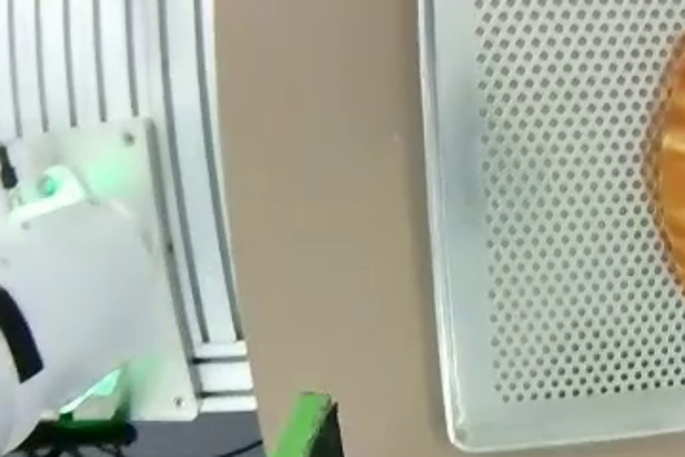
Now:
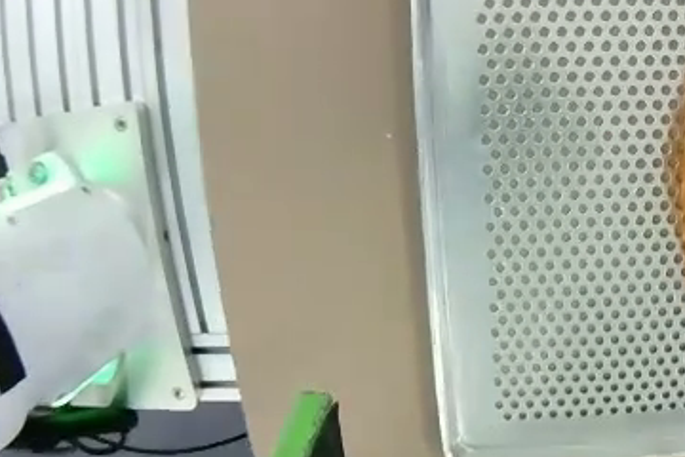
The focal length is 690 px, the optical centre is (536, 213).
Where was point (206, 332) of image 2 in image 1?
[208, 342]
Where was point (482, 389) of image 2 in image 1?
[482, 373]
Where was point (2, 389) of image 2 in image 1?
[22, 378]
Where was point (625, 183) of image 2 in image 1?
[609, 177]
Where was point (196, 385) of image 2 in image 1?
[197, 395]
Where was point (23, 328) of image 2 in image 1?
[40, 321]
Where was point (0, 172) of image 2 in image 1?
[10, 183]
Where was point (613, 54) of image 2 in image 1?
[596, 61]
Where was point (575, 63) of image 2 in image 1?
[563, 70]
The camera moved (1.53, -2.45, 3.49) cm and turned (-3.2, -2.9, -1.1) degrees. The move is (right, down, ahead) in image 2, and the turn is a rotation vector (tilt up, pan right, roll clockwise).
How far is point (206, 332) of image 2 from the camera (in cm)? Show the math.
Match in image 1: (208, 342)
Lens distortion: too large to triangulate
Depth by eye ≈ 48.2 cm
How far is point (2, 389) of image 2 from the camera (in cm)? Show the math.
Match in image 1: (22, 378)
Lens distortion: too large to triangulate
Depth by eye ≈ 28.3 cm
